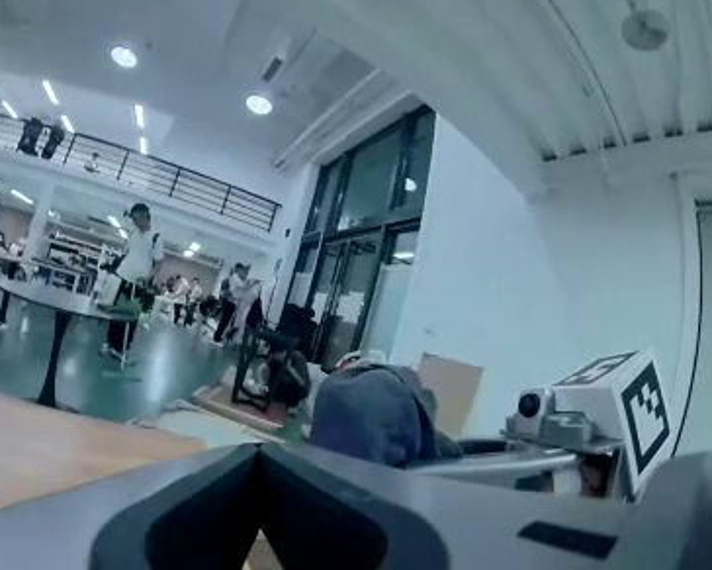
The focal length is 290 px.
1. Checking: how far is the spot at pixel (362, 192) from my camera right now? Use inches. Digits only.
206.8
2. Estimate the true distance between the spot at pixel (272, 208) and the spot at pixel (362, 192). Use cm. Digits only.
243.8
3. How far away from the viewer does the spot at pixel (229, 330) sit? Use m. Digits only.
5.174
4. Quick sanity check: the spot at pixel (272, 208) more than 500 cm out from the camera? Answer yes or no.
yes
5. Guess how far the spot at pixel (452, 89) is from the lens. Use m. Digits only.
1.581
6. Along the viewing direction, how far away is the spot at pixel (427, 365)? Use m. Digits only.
2.784
